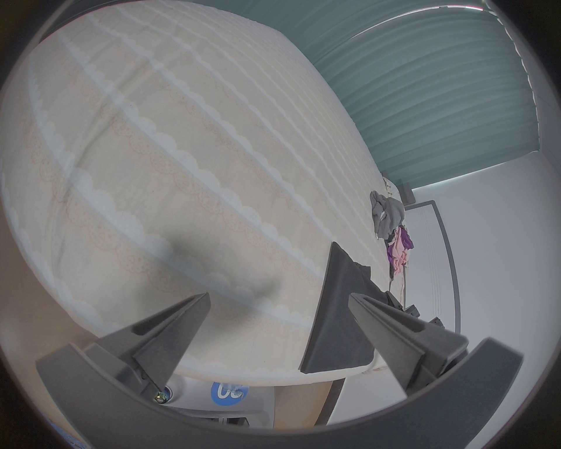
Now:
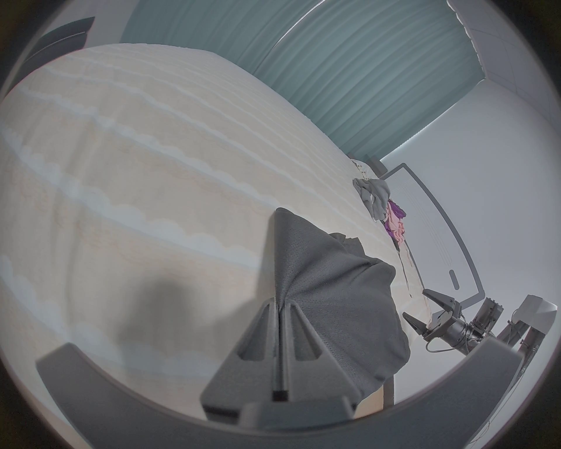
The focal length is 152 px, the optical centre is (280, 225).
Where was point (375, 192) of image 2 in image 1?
[388, 210]
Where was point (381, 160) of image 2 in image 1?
[413, 190]
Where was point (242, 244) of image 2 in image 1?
[217, 174]
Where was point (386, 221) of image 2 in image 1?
[390, 245]
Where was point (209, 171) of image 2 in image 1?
[219, 119]
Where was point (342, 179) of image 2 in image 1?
[357, 184]
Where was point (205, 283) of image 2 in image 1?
[173, 183]
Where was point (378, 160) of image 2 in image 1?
[410, 188]
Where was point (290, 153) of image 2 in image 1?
[308, 137]
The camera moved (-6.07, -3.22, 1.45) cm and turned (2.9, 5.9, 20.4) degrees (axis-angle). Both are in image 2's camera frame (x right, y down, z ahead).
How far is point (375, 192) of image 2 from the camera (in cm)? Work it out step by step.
In image 1: (388, 210)
Lens distortion: too large to triangulate
Estimated depth ≈ 58.2 cm
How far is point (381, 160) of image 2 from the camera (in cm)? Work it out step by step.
In image 1: (413, 190)
Lens distortion: too large to triangulate
Estimated depth ≈ 158.8 cm
